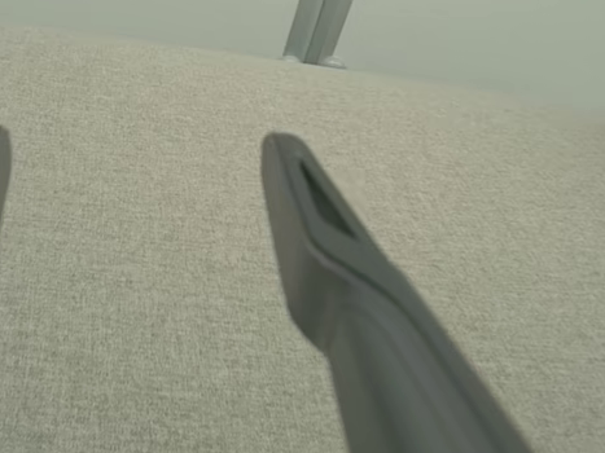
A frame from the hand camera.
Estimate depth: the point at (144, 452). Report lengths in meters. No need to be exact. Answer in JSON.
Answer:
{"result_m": 0.20}
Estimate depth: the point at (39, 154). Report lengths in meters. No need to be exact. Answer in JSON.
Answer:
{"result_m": 0.28}
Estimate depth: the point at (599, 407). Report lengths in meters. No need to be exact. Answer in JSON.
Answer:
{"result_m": 0.28}
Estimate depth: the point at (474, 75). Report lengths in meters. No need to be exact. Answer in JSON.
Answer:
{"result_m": 0.83}
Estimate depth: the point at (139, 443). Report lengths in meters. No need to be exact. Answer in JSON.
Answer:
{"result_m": 0.20}
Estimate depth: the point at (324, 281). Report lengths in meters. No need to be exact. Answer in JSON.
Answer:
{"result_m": 0.09}
